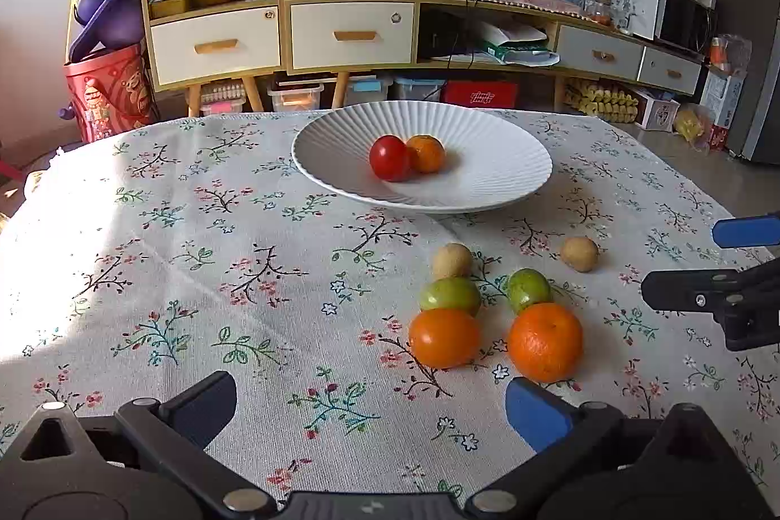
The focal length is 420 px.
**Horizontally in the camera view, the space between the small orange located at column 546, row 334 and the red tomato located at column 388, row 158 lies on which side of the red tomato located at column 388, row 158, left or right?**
right

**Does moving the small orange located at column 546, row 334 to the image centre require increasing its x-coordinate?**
no

